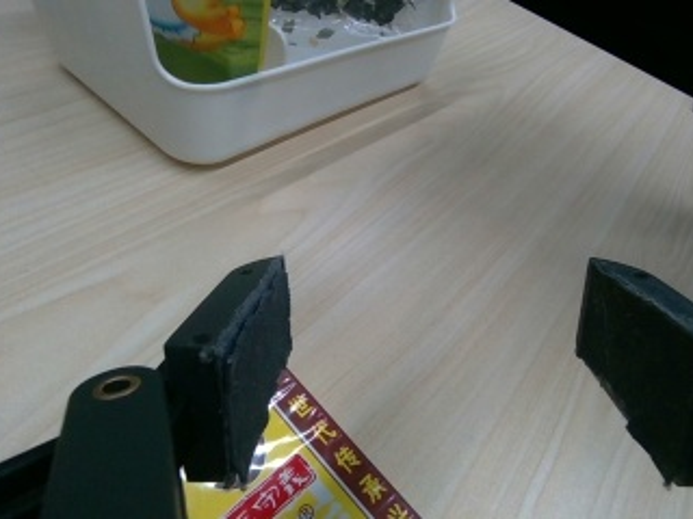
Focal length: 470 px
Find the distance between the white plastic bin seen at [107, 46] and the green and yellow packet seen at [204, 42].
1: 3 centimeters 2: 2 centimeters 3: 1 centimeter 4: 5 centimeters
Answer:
4
